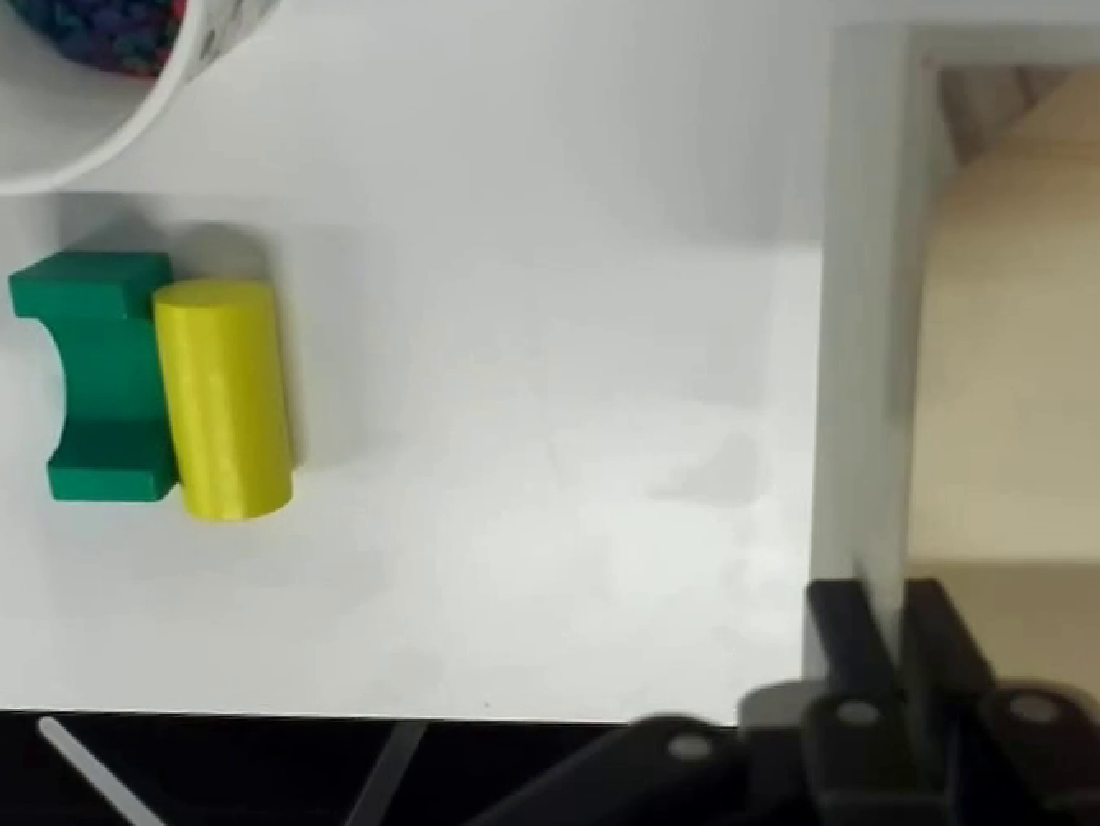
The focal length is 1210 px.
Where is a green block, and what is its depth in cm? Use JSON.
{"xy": [110, 394], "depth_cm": 32.3}
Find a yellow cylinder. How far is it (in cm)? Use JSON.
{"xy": [224, 400], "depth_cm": 31.0}
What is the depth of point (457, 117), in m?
0.307
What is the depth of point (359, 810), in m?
1.165
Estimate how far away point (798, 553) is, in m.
0.360
